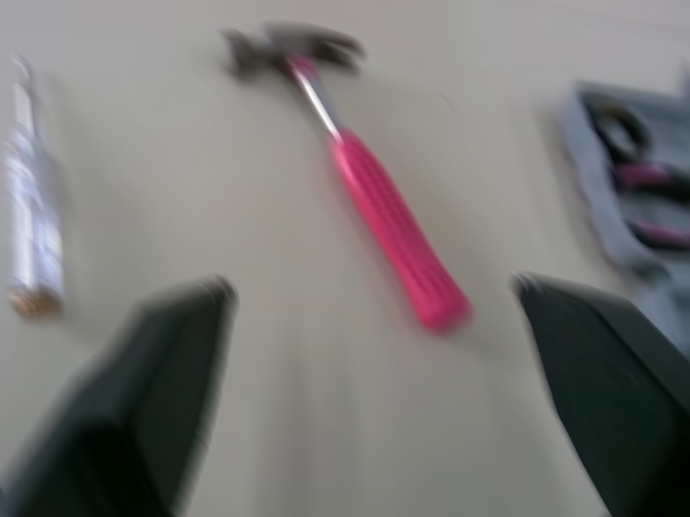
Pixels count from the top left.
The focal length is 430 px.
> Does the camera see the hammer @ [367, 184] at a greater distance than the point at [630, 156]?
Nope.
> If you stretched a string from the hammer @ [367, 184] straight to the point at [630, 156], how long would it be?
15.0cm.
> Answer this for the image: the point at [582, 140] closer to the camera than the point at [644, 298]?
Nope.
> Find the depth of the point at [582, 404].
7.6cm.
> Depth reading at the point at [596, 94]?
24.5cm.
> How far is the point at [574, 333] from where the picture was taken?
7.8cm.
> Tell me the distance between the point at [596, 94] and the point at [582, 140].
3.6cm.
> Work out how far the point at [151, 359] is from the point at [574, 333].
7.4cm.
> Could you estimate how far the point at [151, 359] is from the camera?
6.2cm.
